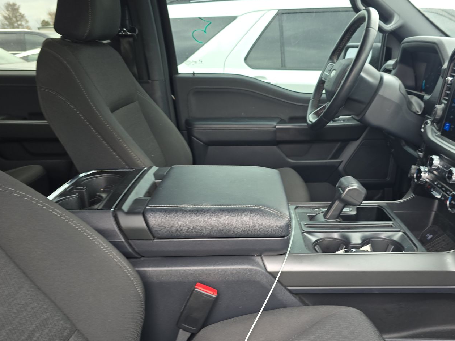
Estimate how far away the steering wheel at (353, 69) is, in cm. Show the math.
Edge pixels: (373, 8), (313, 128)
Real size ~ 41.7 cm
Size in pixels = sqrt((373 - 313)**2 + (128 - 8)**2) = 134 px
Focal length ~ 380 px
Distance = focal length * real size / size in pixels = 380 * 41.7 / 134 = 118.3 cm
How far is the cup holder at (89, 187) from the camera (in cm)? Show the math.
Edge pixels: (49, 198), (140, 170)
Real size ~ 21.6 cm
Size in pixels = sqrt((140 - 49)**2 + (198 - 170)**2) = 95 px
Distance = focal length * real size / size in pixels = 380 * 21.6 / 95 = 86.4 cm
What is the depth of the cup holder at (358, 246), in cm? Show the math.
Edge pixels: (312, 246), (416, 247)
Real size ~ 23.3 cm
Size in pixels = sqrt((416 - 312)**2 + (247 - 246)**2) = 104 px
Distance = focal length * real size / size in pixels = 380 * 23.3 / 104 = 85.1 cm
